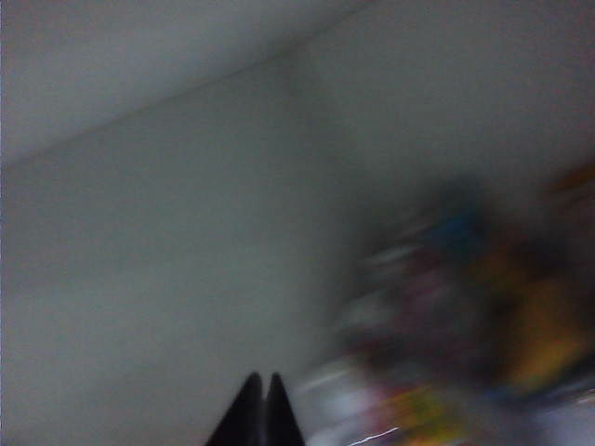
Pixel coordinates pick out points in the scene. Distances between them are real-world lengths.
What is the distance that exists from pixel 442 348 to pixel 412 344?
0.038 meters

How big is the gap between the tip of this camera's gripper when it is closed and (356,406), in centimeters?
26.4

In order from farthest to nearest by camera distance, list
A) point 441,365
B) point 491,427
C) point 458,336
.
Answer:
point 458,336 → point 441,365 → point 491,427

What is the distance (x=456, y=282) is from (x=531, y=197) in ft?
0.431

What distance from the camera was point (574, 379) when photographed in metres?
0.354

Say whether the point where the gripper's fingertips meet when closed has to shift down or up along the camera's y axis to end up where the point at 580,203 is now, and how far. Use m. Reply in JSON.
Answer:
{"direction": "up", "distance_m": 0.056}

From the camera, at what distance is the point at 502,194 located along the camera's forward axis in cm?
49.4

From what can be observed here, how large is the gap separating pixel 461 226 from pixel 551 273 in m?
0.105

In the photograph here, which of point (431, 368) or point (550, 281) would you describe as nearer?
point (431, 368)

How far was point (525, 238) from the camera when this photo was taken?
48.6cm

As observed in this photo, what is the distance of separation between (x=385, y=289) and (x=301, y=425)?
6.81 inches

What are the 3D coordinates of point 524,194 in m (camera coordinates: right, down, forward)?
(0.253, -0.031, 0.484)

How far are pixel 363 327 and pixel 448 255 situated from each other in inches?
5.52

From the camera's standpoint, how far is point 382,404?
0.313 m

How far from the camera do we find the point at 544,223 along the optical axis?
48.1cm

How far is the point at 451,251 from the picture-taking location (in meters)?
0.473

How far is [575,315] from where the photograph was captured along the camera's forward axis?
1.275 feet

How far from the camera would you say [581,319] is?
0.384 metres

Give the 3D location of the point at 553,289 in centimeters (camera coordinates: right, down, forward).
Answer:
(25.3, 6.8, 42.9)

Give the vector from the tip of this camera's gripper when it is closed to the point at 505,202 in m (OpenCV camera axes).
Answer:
(0.243, -0.060, 0.396)

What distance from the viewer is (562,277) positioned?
0.453 m

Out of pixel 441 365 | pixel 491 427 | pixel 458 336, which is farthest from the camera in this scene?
pixel 458 336

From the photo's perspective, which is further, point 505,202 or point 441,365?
point 505,202

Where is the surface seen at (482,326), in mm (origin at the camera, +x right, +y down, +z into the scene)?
(194, 113, 457)
